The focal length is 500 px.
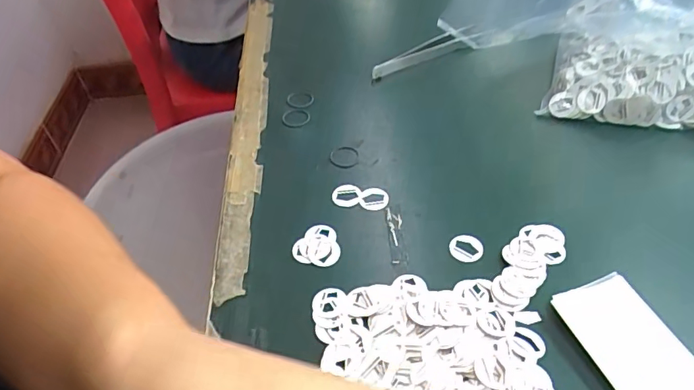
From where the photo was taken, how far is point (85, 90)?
1705 mm

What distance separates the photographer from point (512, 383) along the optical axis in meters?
0.223

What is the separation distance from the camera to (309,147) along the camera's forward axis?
353 mm

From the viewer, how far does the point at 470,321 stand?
0.244 m

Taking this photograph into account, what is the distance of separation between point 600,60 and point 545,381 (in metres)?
0.245

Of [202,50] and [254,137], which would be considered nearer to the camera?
[254,137]

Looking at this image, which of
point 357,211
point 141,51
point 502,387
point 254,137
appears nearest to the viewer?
point 502,387

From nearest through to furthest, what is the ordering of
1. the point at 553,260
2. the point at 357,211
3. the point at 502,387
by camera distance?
the point at 502,387, the point at 553,260, the point at 357,211

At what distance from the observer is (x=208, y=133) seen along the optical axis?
0.880 meters

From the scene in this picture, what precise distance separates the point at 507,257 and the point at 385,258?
67 mm

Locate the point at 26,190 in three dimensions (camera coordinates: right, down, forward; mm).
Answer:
(-168, -3, 262)

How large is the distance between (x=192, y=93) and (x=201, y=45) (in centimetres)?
11.7

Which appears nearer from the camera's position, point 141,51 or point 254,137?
point 254,137

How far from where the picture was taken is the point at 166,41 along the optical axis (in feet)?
3.127

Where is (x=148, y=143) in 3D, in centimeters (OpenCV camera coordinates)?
(-36.9, -9.5, 93.0)

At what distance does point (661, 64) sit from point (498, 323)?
0.740 ft

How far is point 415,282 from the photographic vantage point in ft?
0.867

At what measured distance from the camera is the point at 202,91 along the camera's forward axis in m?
0.988

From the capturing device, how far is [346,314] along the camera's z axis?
254mm

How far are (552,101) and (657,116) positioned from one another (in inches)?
2.66

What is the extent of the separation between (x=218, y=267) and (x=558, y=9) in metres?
0.335

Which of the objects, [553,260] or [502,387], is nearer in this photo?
[502,387]

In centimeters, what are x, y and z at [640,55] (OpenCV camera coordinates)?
(20.6, -9.8, 35.1)
